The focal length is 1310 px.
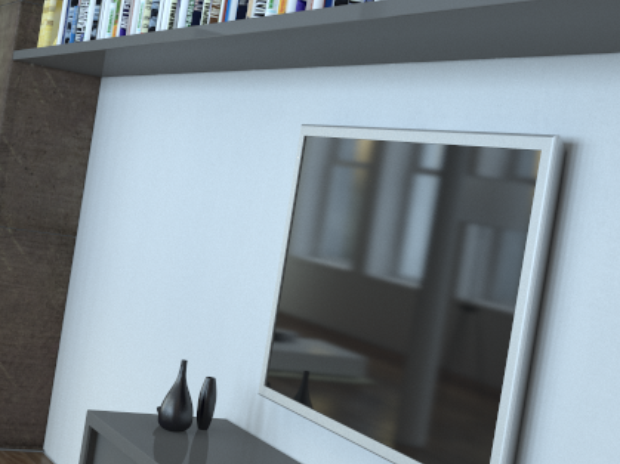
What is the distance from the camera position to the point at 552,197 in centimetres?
273

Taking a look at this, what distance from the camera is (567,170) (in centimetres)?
275

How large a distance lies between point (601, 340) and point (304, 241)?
1344 millimetres

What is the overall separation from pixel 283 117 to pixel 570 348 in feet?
5.70

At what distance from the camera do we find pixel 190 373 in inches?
181

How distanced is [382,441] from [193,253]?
1.71 m

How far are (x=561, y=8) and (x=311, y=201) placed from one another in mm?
1588

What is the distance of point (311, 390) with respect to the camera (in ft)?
11.8

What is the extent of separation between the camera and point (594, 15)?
89.3 inches

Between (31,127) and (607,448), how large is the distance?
405 cm

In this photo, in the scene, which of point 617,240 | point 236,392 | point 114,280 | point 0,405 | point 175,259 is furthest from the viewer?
point 0,405

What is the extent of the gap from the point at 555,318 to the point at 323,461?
110 cm

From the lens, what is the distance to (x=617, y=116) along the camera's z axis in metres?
2.62

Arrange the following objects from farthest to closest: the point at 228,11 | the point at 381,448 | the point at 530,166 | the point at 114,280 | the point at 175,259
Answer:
the point at 114,280, the point at 175,259, the point at 228,11, the point at 381,448, the point at 530,166

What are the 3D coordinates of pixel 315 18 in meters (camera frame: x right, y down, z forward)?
(0.02, -0.49, 3.05)

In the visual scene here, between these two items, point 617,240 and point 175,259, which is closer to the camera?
point 617,240

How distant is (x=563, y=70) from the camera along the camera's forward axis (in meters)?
2.82

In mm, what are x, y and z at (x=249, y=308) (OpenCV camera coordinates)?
(-190, 243, 4208)

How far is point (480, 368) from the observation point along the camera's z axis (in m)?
2.85

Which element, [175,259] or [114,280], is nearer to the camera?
[175,259]

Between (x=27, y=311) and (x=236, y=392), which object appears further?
(x=27, y=311)

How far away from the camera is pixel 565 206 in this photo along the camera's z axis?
2.74 metres

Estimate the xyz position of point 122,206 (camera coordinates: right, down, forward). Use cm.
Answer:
(-78, -11, 558)
